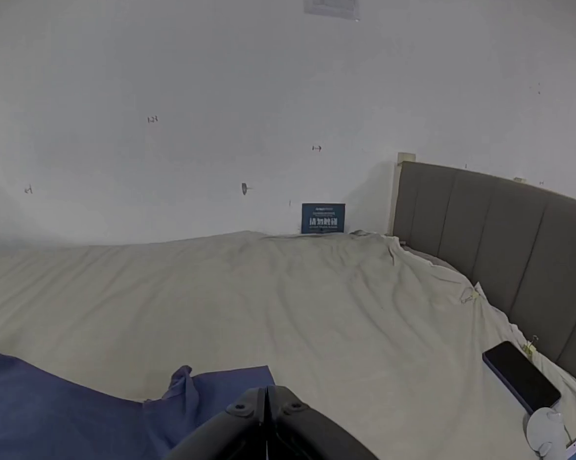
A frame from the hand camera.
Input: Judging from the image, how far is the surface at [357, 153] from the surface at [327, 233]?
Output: Between the surface at [357, 153] and the surface at [327, 233], the distance is 0.342 meters.
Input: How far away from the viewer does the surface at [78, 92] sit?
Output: The estimated depth of the surface at [78, 92] from the camera is 0.817 meters.
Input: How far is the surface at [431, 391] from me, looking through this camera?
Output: Relative to the camera, the surface at [431, 391] sits at a depth of 0.328 meters.
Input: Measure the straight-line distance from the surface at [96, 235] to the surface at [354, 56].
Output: Between the surface at [96, 235] and the surface at [354, 56], the distance is 1.262 meters.
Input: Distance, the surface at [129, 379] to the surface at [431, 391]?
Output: The distance from the surface at [129, 379] to the surface at [431, 391] is 0.456 meters.
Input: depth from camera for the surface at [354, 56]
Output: Relative to the camera, the surface at [354, 56] sits at a depth of 0.958 meters.
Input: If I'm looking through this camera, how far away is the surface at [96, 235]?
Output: The estimated depth of the surface at [96, 235] from the camera is 0.980 meters.
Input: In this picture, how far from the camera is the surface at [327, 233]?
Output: The distance between the lens and the surface at [327, 233] is 1.081 meters.
